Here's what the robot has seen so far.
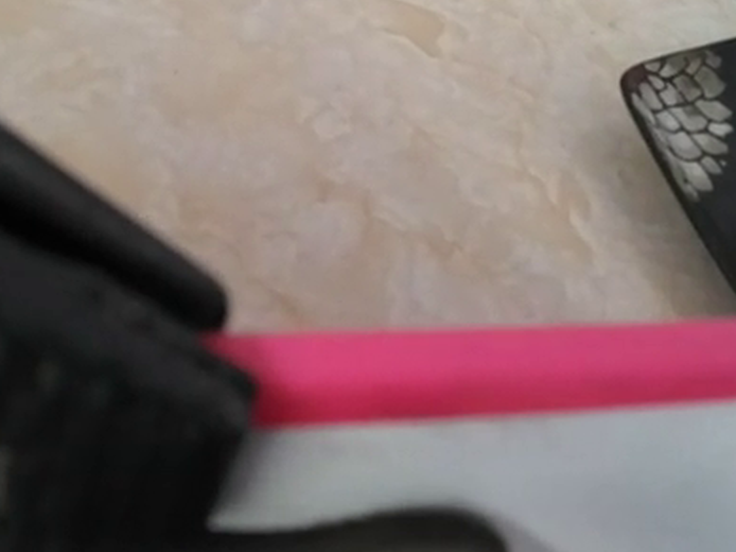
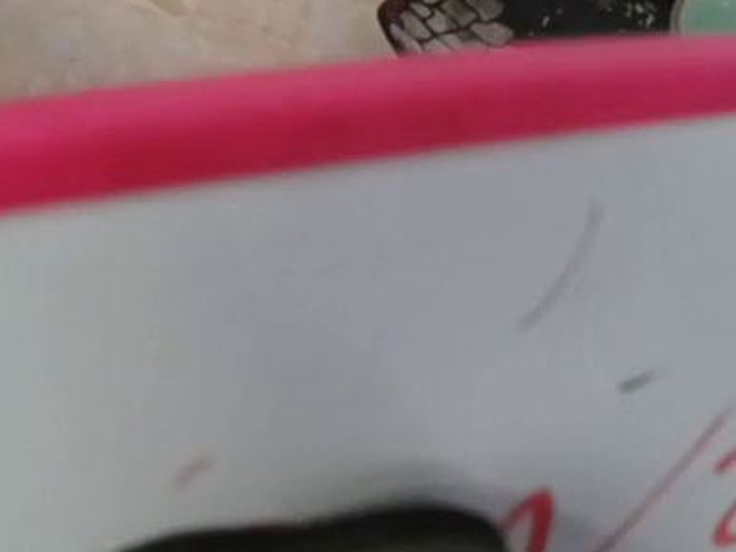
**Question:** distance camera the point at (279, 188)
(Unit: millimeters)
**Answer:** 64

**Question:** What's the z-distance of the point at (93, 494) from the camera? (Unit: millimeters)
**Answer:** 72

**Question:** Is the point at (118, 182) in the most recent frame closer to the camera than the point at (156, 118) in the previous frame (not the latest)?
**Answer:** Yes

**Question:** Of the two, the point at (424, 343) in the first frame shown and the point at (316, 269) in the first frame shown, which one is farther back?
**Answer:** point at (316, 269) in the first frame shown

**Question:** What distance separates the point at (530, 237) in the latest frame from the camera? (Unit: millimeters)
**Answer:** 74

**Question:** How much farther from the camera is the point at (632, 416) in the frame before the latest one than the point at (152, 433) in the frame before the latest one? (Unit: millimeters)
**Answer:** 21

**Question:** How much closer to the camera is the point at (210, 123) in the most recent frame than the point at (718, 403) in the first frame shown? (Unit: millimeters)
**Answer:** 22

